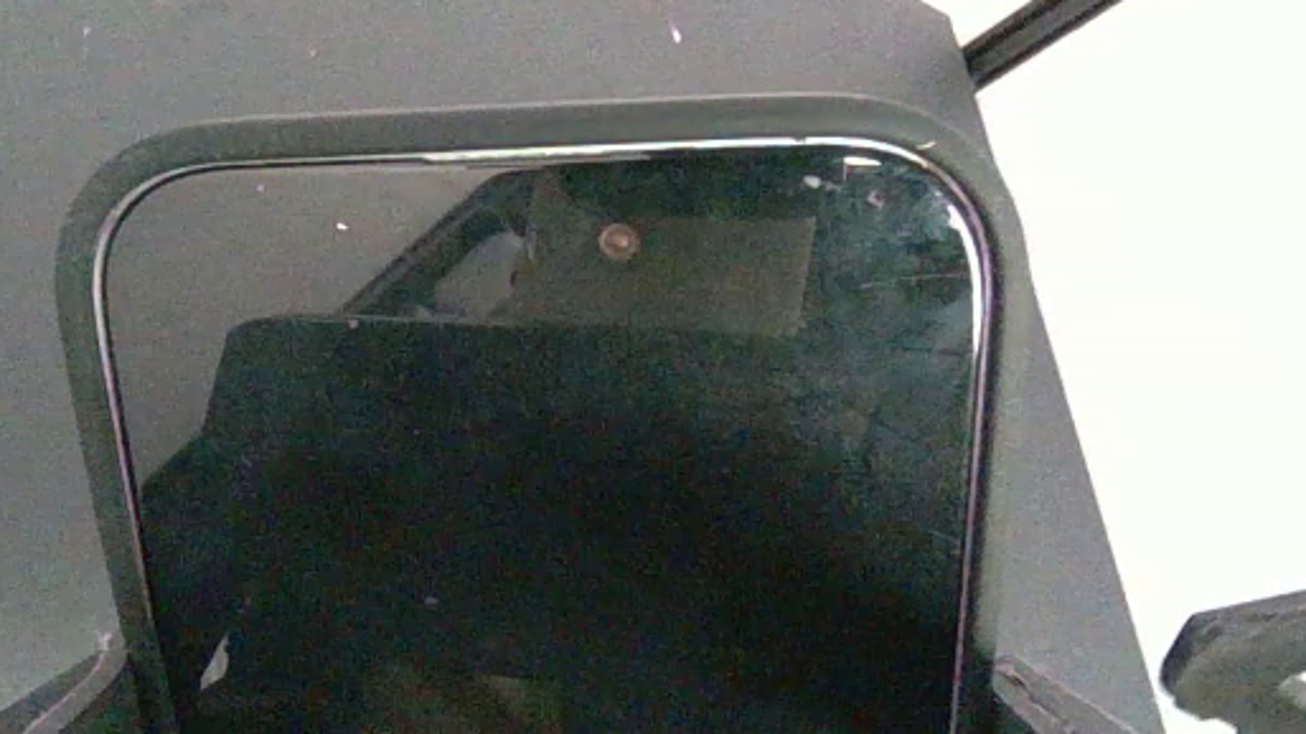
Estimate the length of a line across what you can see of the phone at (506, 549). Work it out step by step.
Physical size ≈ 6.9 cm
Edges: (141, 549), (976, 549)
Apparent size = 976 - 141 = 835 px
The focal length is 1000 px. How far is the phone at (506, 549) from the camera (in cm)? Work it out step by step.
Distance = focal length * physical size / apparent size = 1000 * 6.9 / 835 = 8.3 cm
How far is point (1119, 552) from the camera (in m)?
0.683
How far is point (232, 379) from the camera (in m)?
0.081
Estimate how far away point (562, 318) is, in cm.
7.8
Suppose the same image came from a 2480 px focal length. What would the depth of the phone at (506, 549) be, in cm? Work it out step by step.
Distance = focal length * physical size / apparent size = 2480 * 6.9 / 835 = 20.5 cm
